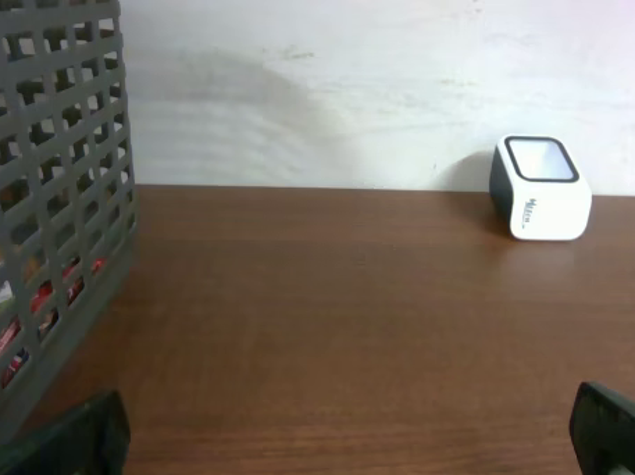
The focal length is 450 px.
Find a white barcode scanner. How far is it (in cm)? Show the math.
Location: (541, 193)
Edges: (489, 187), (588, 187)
Size in the image = 588 - 489 = 99 px
Physical size ≈ 11.8 cm
Depth = focal length · physical size / size in the image = 450 · 11.8 / 99 = 53.6 cm
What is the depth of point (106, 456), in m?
0.087
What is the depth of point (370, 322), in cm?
38.6
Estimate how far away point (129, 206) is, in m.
0.410
